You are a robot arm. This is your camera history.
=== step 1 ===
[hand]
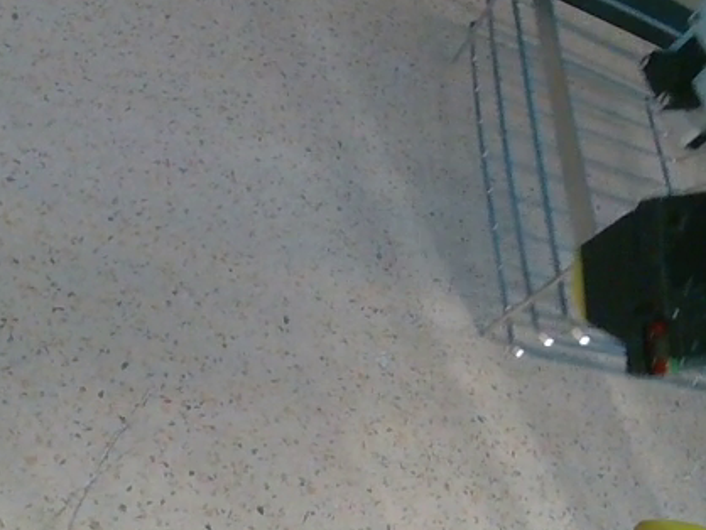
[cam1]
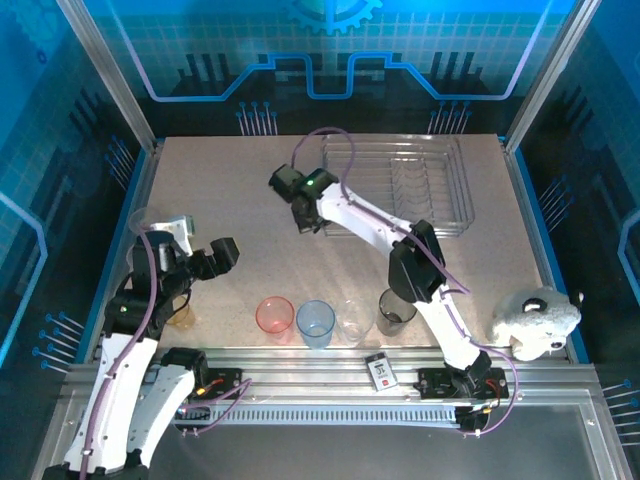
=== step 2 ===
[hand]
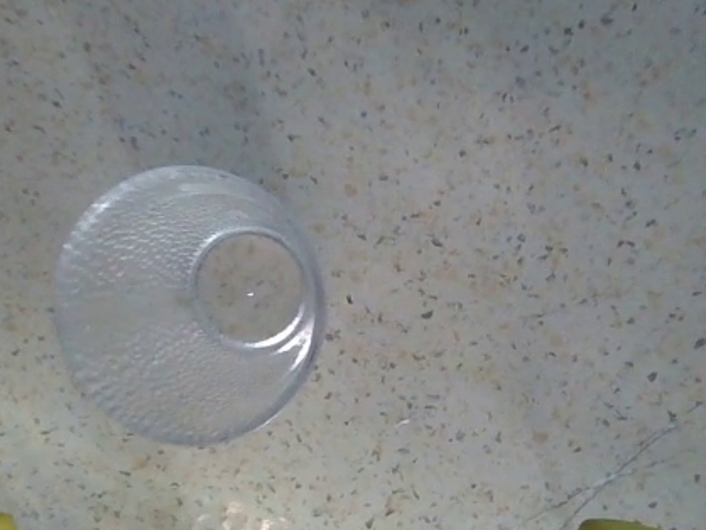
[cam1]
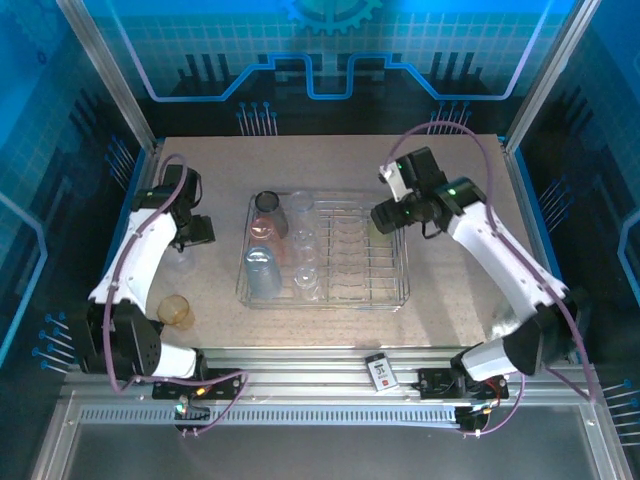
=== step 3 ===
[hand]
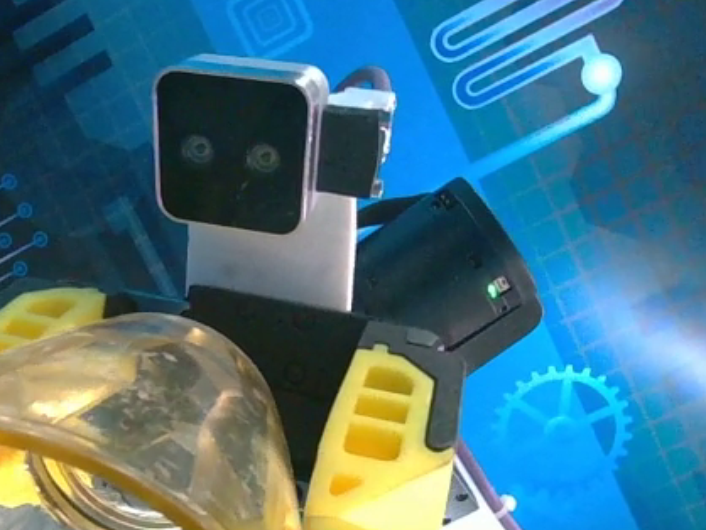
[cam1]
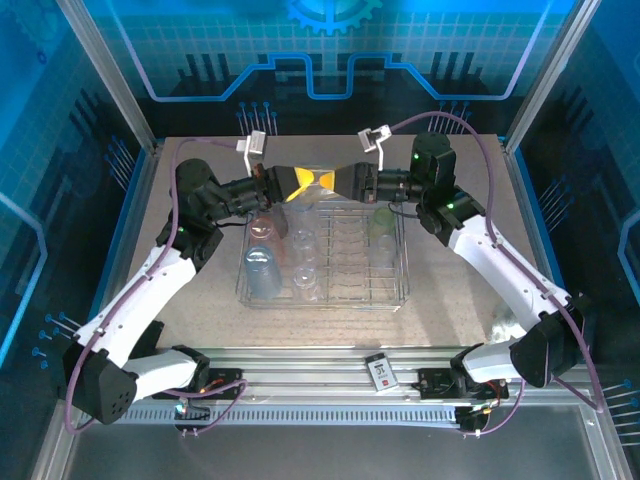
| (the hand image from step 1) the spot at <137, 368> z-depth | 312 mm. |
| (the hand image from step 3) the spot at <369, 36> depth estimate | 715 mm. |
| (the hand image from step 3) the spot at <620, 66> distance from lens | 722 mm. |
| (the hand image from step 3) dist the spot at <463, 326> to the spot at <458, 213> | 42 mm. |
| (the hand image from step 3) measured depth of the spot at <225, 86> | 165 mm. |
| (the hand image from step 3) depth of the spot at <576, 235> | 741 mm. |
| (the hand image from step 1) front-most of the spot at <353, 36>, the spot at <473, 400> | The spot at <473, 400>. |
